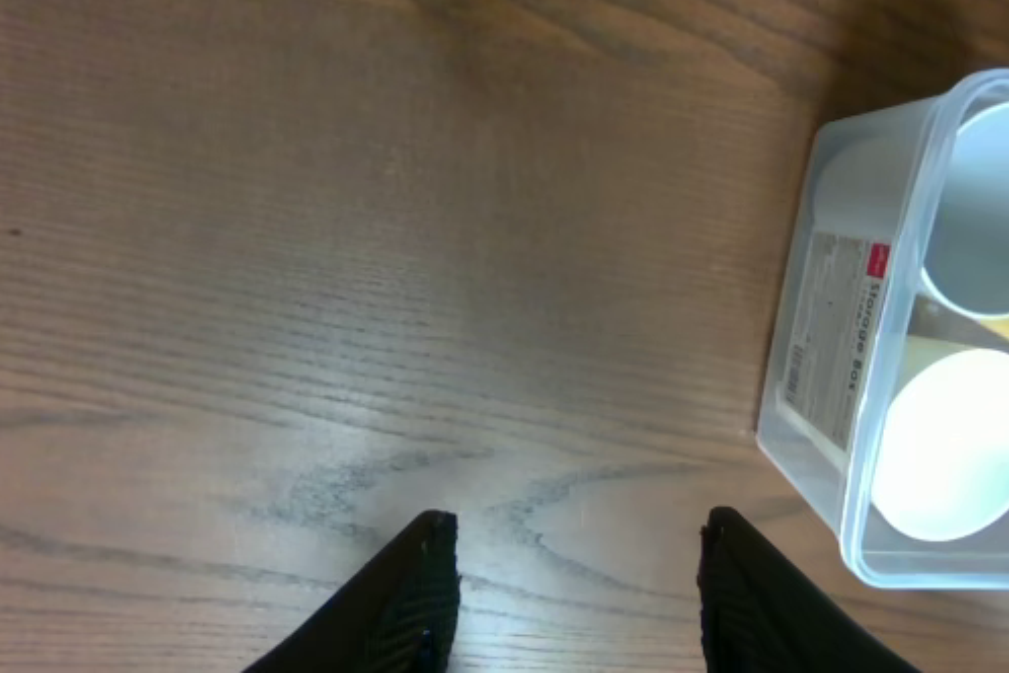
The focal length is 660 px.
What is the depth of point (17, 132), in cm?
24.2
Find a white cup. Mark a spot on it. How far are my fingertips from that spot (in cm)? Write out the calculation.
Where the fingertips would meet: pixel (558, 542), depth ≈ 9.5 cm
White cup: pixel (967, 426), depth ≈ 24.7 cm
Ahead = object depth − fingertip depth = 24.7 − 9.5 = 15.2 cm
Right of the fingertips ≈ 15.3 cm
Down from the fingertips ≈ 1.0 cm
Straight-line distance = √(ahead² + right² + down²) = √(15.2² + 15.3² + 1.0²) = 21.6 cm
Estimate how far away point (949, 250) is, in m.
0.268
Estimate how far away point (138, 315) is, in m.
0.263
